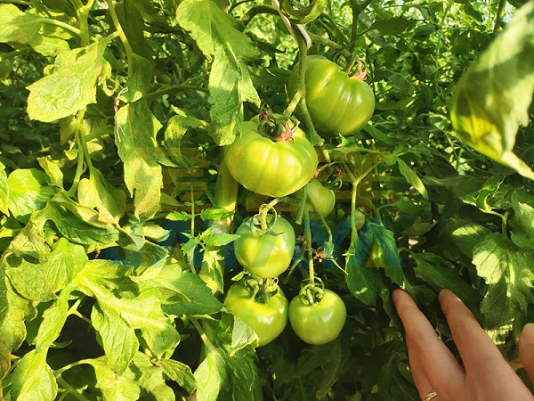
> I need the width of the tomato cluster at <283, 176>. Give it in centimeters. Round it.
12 cm
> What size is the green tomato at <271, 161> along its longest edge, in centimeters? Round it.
8 cm
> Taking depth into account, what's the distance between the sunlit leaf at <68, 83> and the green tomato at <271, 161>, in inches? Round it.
7 in
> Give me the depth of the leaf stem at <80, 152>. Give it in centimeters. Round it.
60 cm
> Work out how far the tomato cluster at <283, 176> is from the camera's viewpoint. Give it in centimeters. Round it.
59 cm
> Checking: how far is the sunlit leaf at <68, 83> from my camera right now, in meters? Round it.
0.56 m
